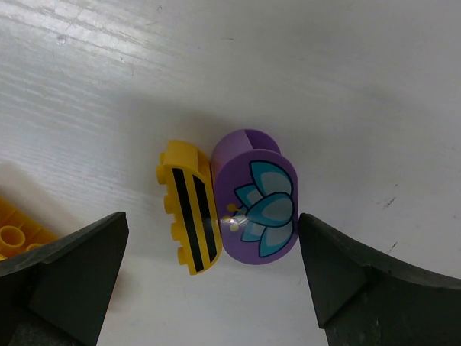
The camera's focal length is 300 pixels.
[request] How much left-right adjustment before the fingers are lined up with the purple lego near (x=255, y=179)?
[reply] Roughly 2 centimetres right for the purple lego near (x=255, y=179).
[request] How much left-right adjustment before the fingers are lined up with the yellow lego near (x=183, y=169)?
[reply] Roughly 1 centimetre left for the yellow lego near (x=183, y=169).
